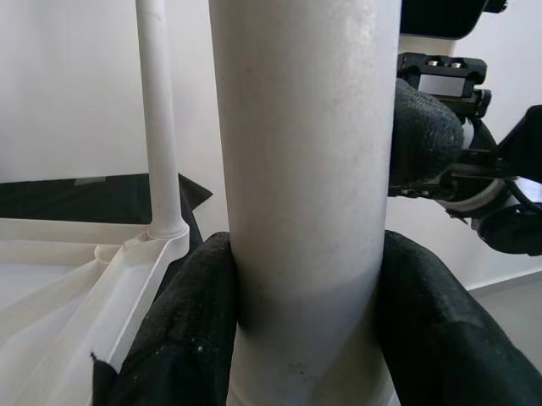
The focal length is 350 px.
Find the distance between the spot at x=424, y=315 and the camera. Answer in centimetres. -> 6.2 centimetres.
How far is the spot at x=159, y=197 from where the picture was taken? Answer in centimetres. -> 40.8 centimetres.
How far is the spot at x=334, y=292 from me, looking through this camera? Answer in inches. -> 2.8 inches.
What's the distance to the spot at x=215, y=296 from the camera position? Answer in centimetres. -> 7.0 centimetres.
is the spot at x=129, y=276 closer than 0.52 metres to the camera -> Yes.
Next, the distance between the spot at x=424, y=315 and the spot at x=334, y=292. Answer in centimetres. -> 1.8 centimetres.
